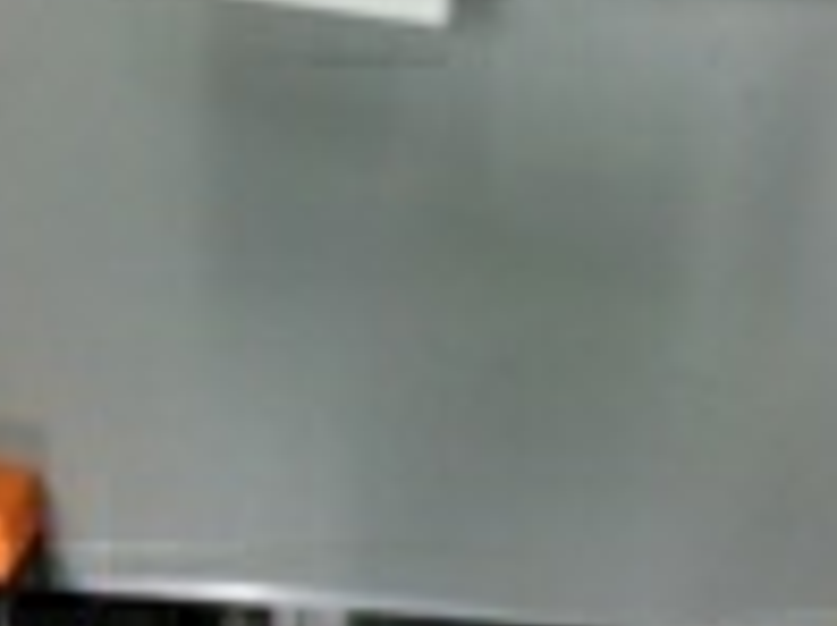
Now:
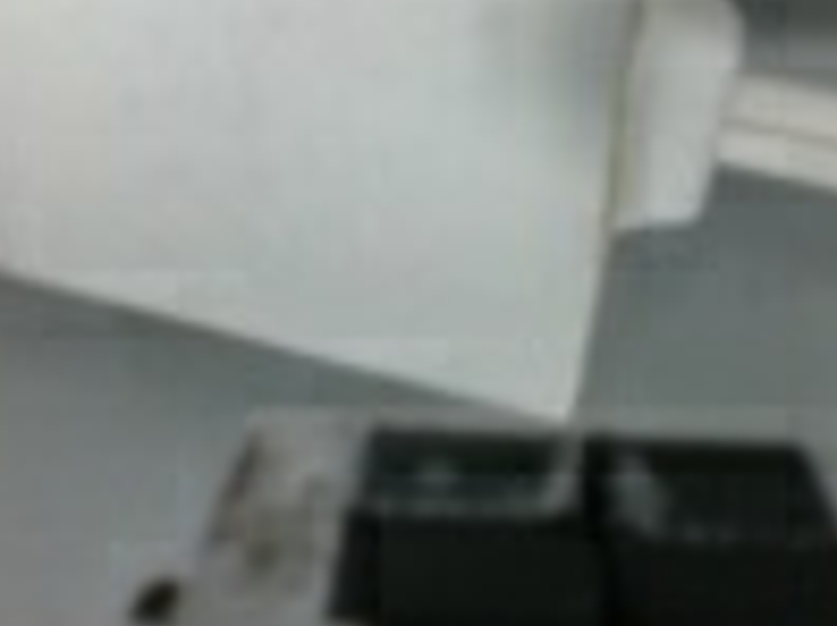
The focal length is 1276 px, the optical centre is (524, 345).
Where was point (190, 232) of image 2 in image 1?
out of view
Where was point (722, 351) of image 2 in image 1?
[553, 60]
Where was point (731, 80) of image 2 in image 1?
out of view
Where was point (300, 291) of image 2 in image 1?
out of view
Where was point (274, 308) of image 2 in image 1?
out of view
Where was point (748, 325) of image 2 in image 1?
[566, 42]
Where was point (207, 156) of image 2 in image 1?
out of view
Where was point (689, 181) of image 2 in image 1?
out of view
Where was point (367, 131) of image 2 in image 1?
out of view
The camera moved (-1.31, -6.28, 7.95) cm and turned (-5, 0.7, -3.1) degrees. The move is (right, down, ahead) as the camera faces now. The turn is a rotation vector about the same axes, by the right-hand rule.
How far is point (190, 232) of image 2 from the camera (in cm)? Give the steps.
Match in image 1: out of view, so can't triangulate
Depth by eye ≈ 8.4 cm
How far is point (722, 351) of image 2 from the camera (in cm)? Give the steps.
Match in image 1: (553, 60)
Lens distortion: small
Without the rotation = (553, 60) rotated by (5, -0.7, 3.1) degrees = (557, -58)
Disparity in y = -58 - 351 = -409 px
Pixels from centre = -58 - 345 = -403 px
Depth = (focal length · move down - pixels from centre · move ahead) / disparity = (1276 · (-6.28) - (-403) · 7.95) / (-409) = (-8013.28 - (-3203.85)) / (-409) = -4809.43 / (-409) = 11.8 cm
